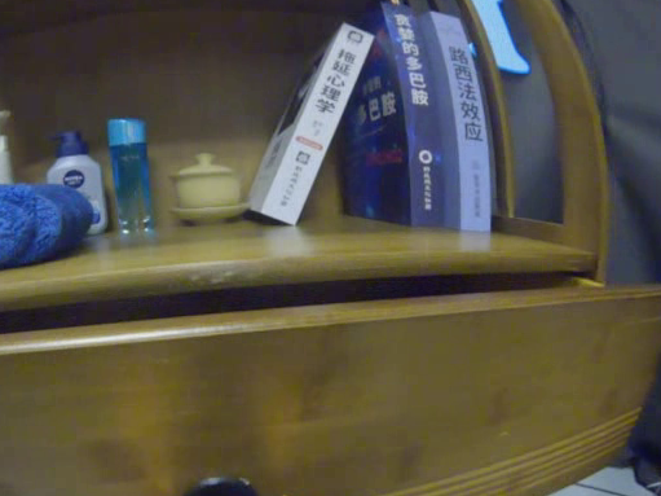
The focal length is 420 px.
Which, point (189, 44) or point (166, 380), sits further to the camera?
point (189, 44)

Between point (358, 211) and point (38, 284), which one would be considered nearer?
point (38, 284)

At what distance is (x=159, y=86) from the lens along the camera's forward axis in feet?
1.57

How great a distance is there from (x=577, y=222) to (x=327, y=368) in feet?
0.82

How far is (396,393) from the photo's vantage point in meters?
0.14

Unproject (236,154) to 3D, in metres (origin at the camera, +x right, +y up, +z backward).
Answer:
(-0.111, 0.138, -0.518)

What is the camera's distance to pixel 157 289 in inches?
6.53

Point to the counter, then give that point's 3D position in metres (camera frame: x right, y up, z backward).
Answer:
(197, 262), at (-0.058, -0.006, -0.179)

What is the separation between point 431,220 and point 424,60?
180mm

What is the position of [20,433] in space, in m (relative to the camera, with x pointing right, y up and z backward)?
(-0.095, -0.062, -0.093)

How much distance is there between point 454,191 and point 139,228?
31.0 cm

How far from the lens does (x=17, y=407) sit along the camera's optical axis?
0.09 meters

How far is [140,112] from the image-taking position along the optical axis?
473mm

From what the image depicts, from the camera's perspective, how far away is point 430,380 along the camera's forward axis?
0.485 ft

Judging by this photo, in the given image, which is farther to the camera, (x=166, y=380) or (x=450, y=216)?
(x=450, y=216)

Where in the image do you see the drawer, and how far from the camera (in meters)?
(197, 412), 0.115 meters

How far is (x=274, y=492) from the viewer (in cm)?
12.6

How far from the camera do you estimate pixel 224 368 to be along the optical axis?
0.12 meters

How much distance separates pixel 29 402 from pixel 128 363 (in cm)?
3.6
